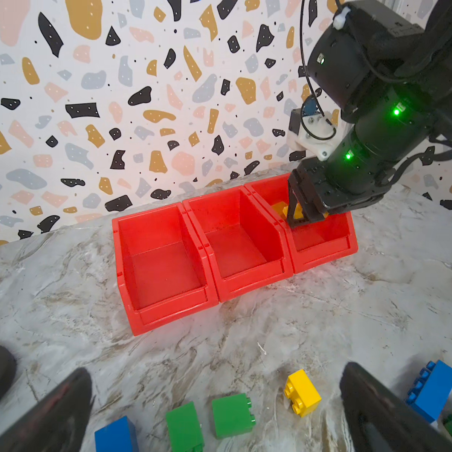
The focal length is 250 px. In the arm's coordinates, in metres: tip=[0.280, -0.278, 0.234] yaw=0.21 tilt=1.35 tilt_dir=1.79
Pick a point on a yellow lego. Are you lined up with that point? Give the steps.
Yellow lego: at (301, 393)
Where the gripper would land if lowered straight down: below the picture
Offset right in the picture: about 0.084 m
Offset up in the picture: about 0.069 m
Picture right, in the arm's axes = (cos(yaw), sin(yaw)) = (cos(0.21), sin(0.21)) = (0.978, 0.208)
Picture up, in the arm's axes = (-sin(yaw), cos(yaw)) = (-0.208, 0.978)
Move = offset right * picture right + offset up * picture up = 0.084 * (0.978, 0.208) + 0.069 * (-0.208, 0.978) = (0.068, 0.085) m
Goal = tip + move = (0.280, -0.278) + (0.068, 0.085) = (0.348, -0.193) m
Distance to move = sqrt(0.068^2 + 0.085^2) = 0.109 m
Lined up (within 0.02 m)? 0.109 >= 0.02, so no
